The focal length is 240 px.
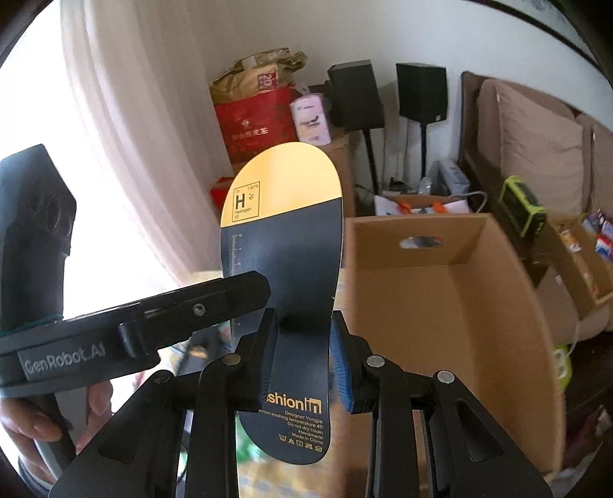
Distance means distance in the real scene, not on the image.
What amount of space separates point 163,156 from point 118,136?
133 mm

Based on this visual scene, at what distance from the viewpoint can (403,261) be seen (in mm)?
377

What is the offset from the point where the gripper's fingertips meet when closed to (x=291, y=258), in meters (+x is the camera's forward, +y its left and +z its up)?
(0.000, 0.006, 0.034)

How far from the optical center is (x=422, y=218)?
31.3cm

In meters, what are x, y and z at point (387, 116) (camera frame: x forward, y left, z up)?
(0.826, -0.368, 0.582)

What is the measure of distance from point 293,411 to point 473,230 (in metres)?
0.363

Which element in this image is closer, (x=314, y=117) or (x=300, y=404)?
(x=300, y=404)

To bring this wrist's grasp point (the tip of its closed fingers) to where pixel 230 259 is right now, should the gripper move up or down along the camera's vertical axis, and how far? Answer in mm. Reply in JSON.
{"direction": "up", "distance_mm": 33}

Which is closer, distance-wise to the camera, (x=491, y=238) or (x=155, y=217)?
(x=491, y=238)

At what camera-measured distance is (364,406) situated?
6.2cm

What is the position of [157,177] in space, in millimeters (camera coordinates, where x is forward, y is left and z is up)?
(455, 332, 179)

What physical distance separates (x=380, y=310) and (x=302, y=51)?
954 mm

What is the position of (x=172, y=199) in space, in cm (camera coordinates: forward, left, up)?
(50.9, 31.5, 13.6)

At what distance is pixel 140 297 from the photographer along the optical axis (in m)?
0.537

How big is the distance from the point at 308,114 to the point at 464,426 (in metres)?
0.733

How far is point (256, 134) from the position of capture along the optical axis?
0.643 m

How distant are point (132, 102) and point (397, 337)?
66.2 centimetres

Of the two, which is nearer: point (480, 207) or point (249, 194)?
point (249, 194)

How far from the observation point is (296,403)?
110 mm

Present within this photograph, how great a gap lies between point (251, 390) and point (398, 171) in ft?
3.692

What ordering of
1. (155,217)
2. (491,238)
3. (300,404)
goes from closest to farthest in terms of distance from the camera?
(300,404) → (491,238) → (155,217)

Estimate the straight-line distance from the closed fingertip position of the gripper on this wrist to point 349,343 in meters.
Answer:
0.045

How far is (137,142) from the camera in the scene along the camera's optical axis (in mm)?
373

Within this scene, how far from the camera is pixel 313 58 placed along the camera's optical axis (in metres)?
0.696

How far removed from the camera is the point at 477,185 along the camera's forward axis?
659 mm

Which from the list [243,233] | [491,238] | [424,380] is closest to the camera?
[424,380]

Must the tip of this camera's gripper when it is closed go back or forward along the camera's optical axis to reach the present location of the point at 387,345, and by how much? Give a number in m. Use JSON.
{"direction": "forward", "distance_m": 0.170}
